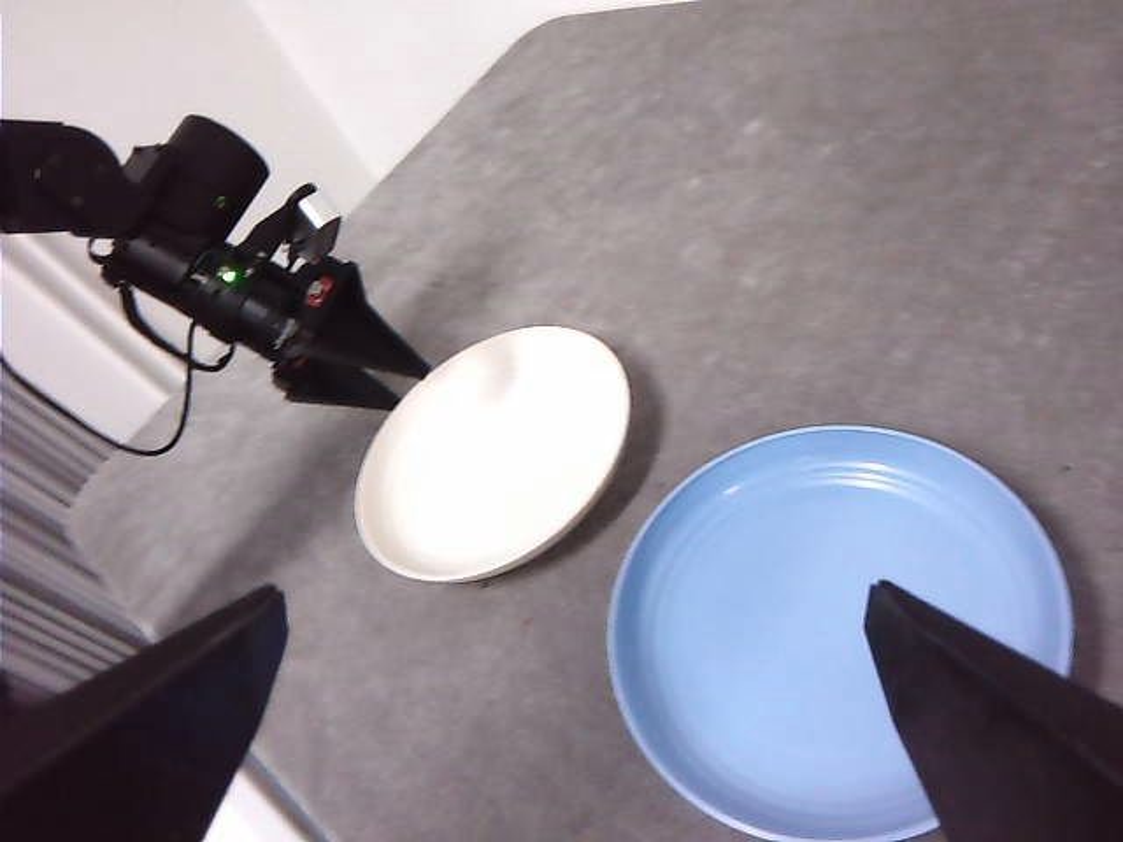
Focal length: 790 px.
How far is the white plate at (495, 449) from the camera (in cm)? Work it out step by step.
True size: about 19.8 cm
Opposite edges: (385, 566), (605, 345)
Size in pixels = sqrt((605 - 385)^2 + (566 - 345)^2) = 312 px
Depth = focal length * true size / size in pixels = 790 * 19.8 / 312 = 50.1 cm
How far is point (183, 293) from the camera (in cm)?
45.9
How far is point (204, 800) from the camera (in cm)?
10.1
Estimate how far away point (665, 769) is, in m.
0.350
